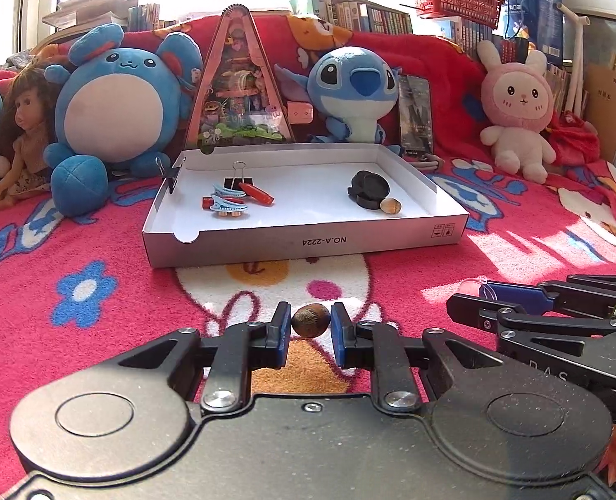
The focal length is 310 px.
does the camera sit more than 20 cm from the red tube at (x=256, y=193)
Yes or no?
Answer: Yes.
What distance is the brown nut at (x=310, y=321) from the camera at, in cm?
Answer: Approximately 14.5 cm.
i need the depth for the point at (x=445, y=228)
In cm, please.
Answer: Close to 27.8 cm.
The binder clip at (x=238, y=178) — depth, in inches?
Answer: About 13.7 in from the camera.
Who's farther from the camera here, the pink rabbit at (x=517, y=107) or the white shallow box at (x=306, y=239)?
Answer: The pink rabbit is further.
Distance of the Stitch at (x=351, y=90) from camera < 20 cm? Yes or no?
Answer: No.
